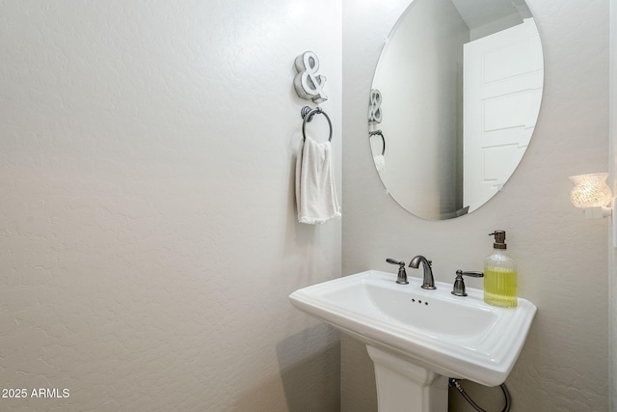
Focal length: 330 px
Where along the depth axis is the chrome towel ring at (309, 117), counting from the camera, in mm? About 1138mm.
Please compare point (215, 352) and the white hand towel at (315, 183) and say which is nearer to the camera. Point (215, 352).
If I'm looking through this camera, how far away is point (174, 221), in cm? About 86.0cm.
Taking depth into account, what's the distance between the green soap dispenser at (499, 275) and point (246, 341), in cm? About 73.9cm.
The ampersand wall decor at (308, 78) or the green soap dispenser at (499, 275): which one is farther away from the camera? The ampersand wall decor.
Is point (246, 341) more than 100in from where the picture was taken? No.
